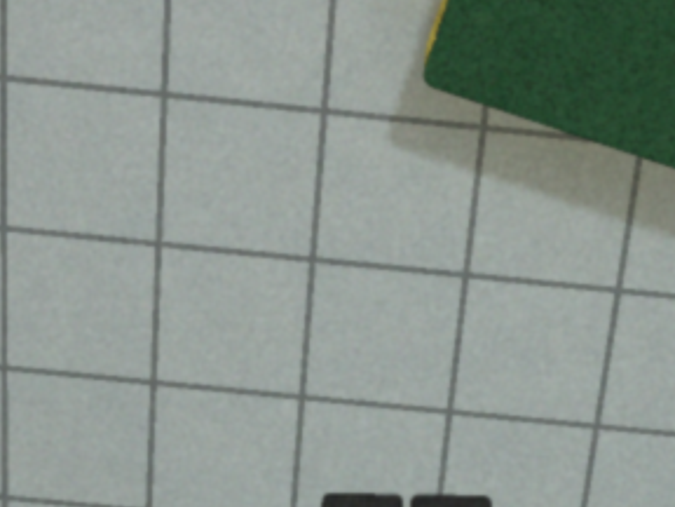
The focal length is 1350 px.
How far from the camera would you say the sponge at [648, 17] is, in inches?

The distance from the camera to the sponge at [648, 17] is 13.5in.

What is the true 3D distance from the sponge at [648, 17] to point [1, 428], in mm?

As the crow flies, the sponge at [648, 17] to point [1, 428] is 245mm.

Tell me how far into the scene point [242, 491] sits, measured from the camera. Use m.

Point [242, 491] has a depth from the camera of 0.447m.

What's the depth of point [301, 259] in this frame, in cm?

The depth of point [301, 259] is 41.6cm.

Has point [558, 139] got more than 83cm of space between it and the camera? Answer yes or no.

No

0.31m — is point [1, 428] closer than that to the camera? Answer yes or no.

No

